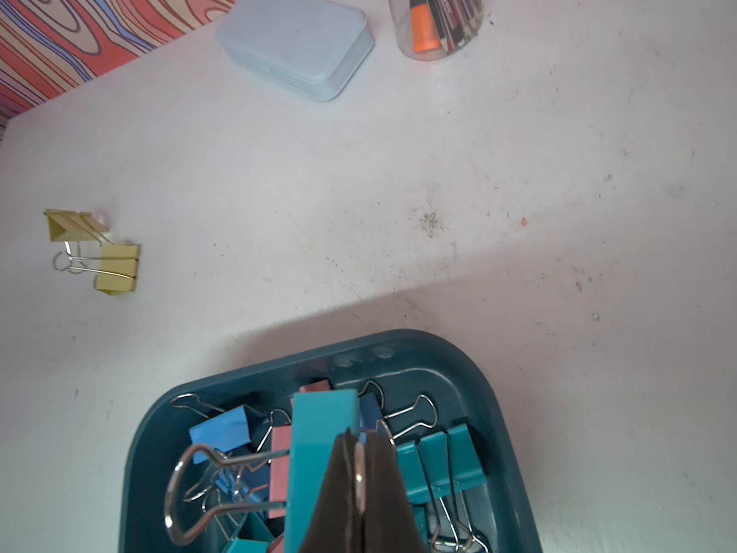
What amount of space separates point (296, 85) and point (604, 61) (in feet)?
0.95

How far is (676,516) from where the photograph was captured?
171 mm

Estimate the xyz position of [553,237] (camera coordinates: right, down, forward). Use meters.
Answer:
(0.138, -0.027, 0.230)

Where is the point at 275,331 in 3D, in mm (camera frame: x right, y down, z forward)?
(-84, 46, 277)

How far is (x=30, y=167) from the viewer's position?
0.49 m

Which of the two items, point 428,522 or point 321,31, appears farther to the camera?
point 321,31

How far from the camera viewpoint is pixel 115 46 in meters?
0.50

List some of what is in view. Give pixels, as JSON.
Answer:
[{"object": "teal binder clip", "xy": [324, 454]}]

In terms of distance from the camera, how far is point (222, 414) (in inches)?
9.54

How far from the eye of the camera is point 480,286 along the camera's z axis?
23.6cm

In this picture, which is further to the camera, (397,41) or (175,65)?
(175,65)

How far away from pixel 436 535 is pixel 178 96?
540mm

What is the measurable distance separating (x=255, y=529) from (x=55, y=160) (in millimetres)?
581

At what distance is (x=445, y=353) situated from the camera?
176 millimetres

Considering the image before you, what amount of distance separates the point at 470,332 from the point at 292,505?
170mm

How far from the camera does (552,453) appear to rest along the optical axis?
195mm

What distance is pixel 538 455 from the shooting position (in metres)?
0.20

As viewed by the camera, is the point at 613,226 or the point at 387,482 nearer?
the point at 387,482
